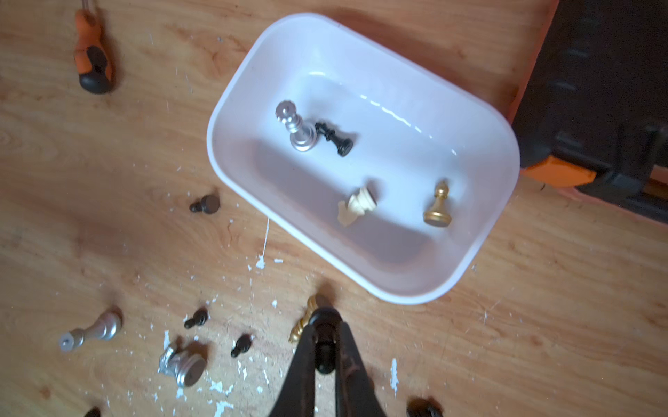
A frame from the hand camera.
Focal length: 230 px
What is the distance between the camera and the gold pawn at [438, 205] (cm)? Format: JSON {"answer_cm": 22.7}
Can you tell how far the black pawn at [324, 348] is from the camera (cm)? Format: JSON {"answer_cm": 9.1}
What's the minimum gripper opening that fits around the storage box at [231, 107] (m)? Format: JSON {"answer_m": 0.167}
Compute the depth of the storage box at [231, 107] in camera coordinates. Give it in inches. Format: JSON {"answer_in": 8.9}
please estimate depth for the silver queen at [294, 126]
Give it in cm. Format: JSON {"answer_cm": 22.1}
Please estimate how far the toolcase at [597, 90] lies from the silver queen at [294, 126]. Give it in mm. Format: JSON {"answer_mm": 244}
